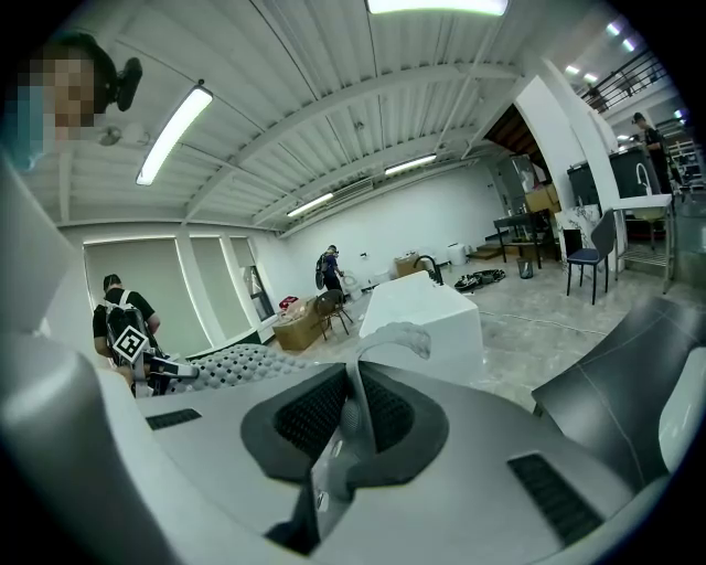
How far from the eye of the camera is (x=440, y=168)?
143.05 inches

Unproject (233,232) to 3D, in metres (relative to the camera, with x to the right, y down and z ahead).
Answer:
(-2.699, -1.107, 3.281)

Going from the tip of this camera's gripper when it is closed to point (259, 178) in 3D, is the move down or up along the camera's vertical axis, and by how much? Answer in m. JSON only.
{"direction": "up", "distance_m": 1.656}

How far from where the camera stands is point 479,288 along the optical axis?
2167mm

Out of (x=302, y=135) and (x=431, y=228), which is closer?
(x=302, y=135)

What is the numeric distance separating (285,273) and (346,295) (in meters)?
1.951

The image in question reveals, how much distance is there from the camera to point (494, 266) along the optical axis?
275.3 cm

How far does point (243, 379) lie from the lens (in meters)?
0.313

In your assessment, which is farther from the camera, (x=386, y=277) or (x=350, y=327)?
(x=386, y=277)

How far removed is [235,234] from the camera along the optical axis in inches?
131.32

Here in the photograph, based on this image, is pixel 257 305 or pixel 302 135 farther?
pixel 257 305

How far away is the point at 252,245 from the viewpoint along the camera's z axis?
3.867 metres

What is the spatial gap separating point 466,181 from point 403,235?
2.567m

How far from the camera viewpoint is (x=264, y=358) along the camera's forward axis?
383mm

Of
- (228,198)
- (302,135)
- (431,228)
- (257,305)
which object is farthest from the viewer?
(431,228)

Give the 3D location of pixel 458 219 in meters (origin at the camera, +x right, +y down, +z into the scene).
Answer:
(3.070, -1.750, 4.091)

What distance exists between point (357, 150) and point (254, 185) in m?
1.996

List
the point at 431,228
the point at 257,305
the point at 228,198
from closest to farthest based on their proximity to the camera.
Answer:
the point at 228,198
the point at 257,305
the point at 431,228

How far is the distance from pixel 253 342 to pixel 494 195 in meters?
6.978

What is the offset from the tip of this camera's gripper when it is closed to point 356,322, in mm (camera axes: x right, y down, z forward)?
(116, 689, 2736)

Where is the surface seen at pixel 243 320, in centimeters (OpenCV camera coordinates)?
(-224.3, 84.2, 307.0)

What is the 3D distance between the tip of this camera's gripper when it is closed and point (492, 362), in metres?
1.443

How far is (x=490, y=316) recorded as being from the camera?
4.747 feet

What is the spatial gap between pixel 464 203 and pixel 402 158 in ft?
7.529

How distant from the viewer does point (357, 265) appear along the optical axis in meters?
4.940

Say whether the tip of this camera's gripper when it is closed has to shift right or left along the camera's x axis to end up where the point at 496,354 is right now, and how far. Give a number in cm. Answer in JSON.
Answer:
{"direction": "right", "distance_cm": 112.9}

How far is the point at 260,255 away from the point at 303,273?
161.5 centimetres
